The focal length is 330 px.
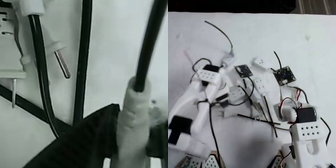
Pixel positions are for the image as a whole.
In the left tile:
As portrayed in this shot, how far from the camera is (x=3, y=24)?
18.0cm

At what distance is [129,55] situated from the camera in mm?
184

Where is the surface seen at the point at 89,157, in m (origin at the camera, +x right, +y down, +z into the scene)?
(0.002, 0.023, 0.106)

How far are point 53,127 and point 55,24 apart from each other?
5.7 cm

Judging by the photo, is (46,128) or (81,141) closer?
(81,141)

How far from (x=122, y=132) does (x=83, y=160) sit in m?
0.022

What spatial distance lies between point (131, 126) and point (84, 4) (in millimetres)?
83

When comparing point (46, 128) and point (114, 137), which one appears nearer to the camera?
point (114, 137)

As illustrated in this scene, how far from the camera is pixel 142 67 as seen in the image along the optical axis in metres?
0.110

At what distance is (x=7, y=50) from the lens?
0.177m

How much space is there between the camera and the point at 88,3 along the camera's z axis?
0.574 feet

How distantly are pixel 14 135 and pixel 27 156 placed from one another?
0.046 ft

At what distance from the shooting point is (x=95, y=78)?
0.187 meters

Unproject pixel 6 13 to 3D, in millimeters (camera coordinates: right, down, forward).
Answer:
(-40, -37, 181)

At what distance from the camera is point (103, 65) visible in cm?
18.6

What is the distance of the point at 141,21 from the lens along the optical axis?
0.597 feet

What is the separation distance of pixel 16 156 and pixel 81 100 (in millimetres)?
49

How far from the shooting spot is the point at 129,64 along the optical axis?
0.606ft

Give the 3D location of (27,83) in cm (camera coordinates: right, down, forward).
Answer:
(-3.1, -0.1, 19.0)

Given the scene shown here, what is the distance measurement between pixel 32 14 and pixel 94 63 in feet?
0.142
